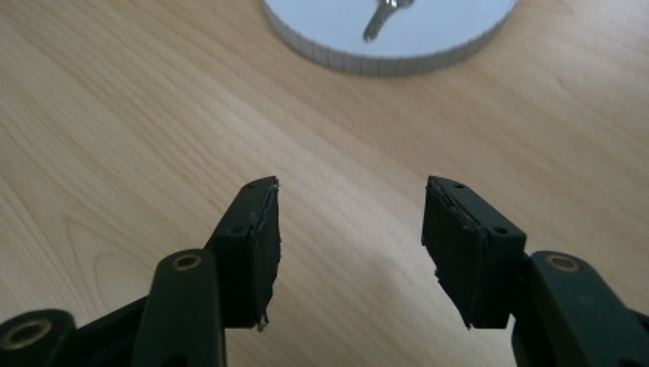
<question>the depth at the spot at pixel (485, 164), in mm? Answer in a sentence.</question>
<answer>The camera is separated from the spot at pixel (485, 164) by 171 mm.</answer>
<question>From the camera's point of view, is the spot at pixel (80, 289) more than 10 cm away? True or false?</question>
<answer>True.</answer>
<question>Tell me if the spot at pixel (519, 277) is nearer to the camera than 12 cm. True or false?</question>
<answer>True.</answer>
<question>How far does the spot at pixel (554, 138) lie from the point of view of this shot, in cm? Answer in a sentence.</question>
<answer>The estimated depth of the spot at pixel (554, 138) from the camera is 17.3 cm.</answer>
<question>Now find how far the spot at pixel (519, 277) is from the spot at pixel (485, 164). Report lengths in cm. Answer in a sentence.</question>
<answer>The Euclidean distance from the spot at pixel (485, 164) to the spot at pixel (519, 277) measures 11.3 cm.</answer>
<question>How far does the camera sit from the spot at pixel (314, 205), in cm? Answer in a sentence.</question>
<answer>The z-distance from the camera to the spot at pixel (314, 205) is 16.8 cm.</answer>
